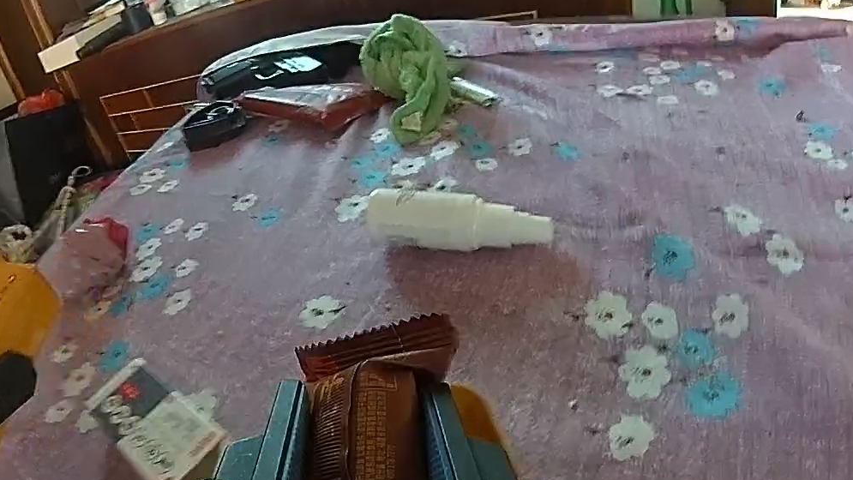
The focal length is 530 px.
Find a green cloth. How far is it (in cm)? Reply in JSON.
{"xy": [404, 61], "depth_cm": 43.3}
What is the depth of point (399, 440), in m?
0.107
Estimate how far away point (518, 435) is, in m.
0.188
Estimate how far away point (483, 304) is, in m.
0.248
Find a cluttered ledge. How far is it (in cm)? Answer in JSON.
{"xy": [147, 72], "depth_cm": 99.8}
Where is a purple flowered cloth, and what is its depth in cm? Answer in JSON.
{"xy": [771, 332], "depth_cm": 17.8}
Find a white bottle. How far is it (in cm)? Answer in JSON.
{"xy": [433, 219], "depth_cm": 27.3}
